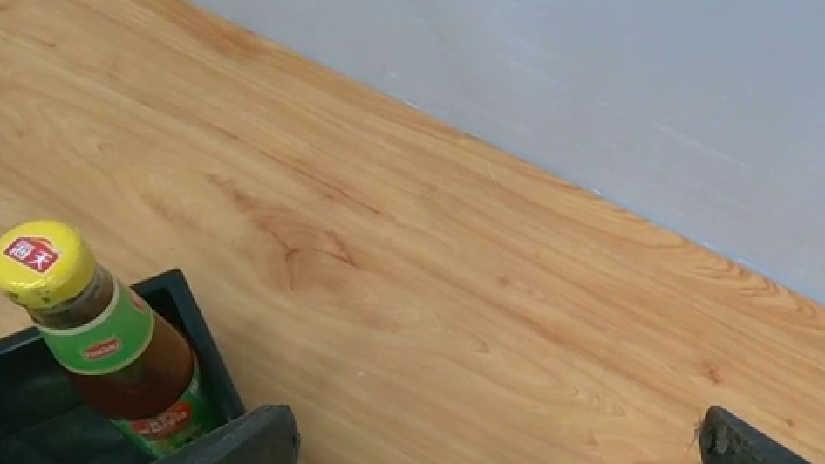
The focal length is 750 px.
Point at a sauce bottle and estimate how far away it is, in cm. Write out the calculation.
Position in the image: (122, 354)
Edges: (68, 372), (140, 300)
Apparent size = √((140 − 68)² + (372 − 300)²) = 102 px
Physical size ≈ 4.2 cm
Depth = focal length × physical size ÷ apparent size = 750 × 4.2 ÷ 102 = 30.9 cm
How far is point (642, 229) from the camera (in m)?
0.535
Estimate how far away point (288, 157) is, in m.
0.539
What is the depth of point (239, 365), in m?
0.462
